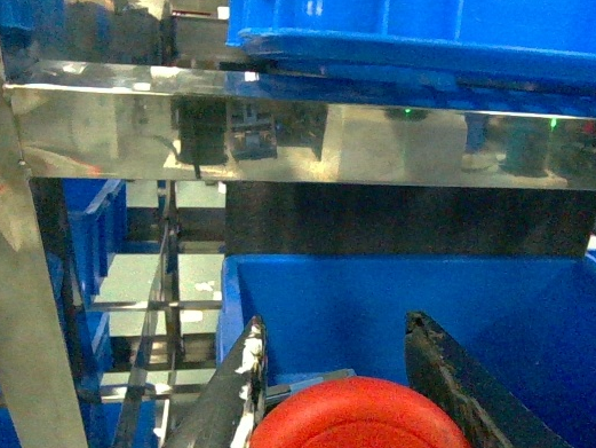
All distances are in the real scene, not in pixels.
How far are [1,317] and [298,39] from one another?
17.8 centimetres

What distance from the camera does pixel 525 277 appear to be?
59.0 centimetres

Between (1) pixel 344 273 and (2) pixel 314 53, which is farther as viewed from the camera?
(1) pixel 344 273

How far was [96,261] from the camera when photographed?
72.4cm

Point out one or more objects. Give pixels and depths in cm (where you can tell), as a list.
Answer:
- red button [362,440]: 6.9 cm
- deep blue container [470,307]

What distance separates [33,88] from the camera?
0.161 meters

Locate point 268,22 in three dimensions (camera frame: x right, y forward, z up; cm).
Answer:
(-1.2, 18.4, 8.1)

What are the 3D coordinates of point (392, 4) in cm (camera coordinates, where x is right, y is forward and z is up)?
(3.6, 17.3, 8.3)

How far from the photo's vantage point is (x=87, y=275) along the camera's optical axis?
696 mm

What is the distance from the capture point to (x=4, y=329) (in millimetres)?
210

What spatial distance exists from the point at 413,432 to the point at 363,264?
18.57 inches

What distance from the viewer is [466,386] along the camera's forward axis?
0.238 ft

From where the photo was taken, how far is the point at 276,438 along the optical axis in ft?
0.225

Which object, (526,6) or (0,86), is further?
(526,6)

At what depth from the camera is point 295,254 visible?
1.760 feet

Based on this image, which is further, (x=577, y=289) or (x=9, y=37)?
(x=577, y=289)

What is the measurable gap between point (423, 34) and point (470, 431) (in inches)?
6.01

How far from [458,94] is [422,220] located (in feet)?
1.164
